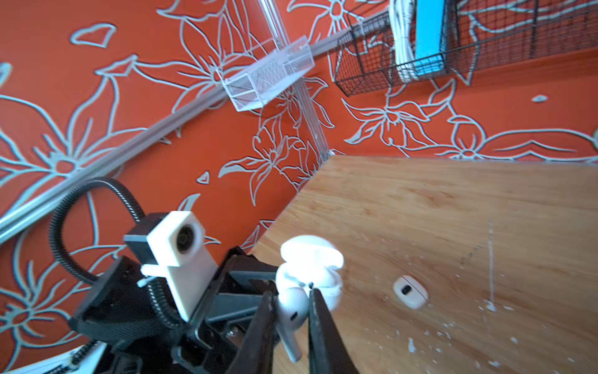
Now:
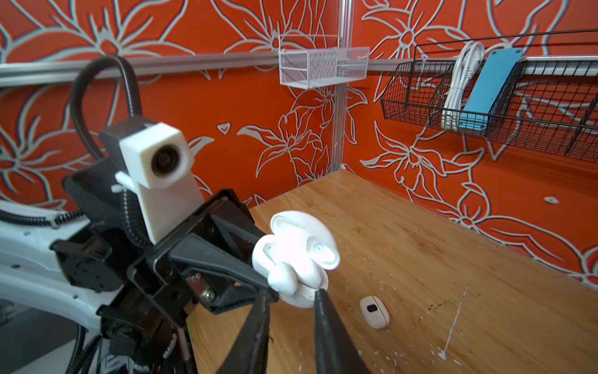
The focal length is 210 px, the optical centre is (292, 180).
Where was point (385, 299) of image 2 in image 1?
[417, 273]
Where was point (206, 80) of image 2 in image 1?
[168, 145]
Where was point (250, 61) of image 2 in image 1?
[201, 107]
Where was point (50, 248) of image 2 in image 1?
out of view
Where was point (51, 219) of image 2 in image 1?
[68, 363]
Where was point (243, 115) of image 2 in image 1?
[216, 158]
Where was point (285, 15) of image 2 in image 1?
[214, 46]
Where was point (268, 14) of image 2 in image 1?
[197, 55]
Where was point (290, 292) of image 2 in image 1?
moved
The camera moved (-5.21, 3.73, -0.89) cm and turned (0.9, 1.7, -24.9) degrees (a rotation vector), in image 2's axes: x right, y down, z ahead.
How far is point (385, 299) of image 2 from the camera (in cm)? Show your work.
Match in image 1: (417, 273)
Lens distortion: small, but non-square pixels can throw off triangulation
Depth ≈ 43.6 cm
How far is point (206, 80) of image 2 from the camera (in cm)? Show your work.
Match in image 1: (168, 145)
Lens distortion: small, but non-square pixels can throw off triangulation
Depth ≈ 56.2 cm
